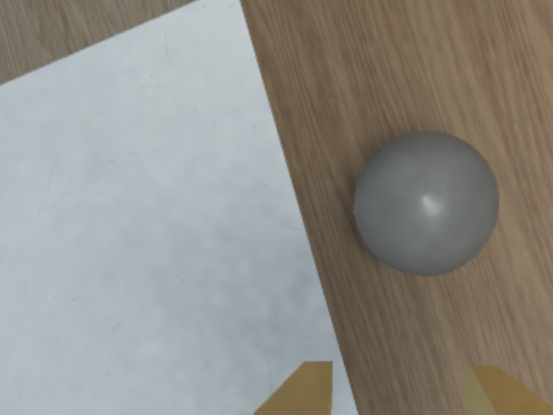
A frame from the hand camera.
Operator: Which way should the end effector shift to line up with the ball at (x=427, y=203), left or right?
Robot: right
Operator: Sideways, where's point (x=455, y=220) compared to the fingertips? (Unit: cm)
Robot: right 3.3 centimeters
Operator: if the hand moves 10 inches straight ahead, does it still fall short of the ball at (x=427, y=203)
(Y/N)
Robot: N
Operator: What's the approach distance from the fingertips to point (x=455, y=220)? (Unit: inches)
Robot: 5.5 inches
